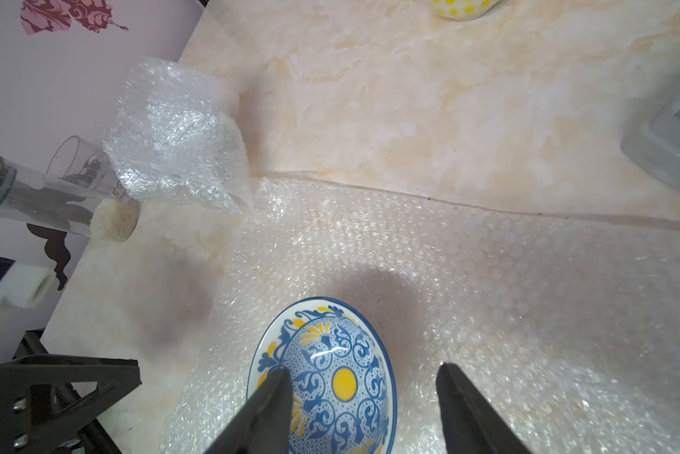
To get my fingers lined up with the bowl at (319, 339), which way and how far do I move sideways? In centimeters, please. Leave out the unit. Count right as positive. -4.0
Still short of the bowl at (319, 339) after the jaws advance 4.2 centimetres straight ahead? Yes.
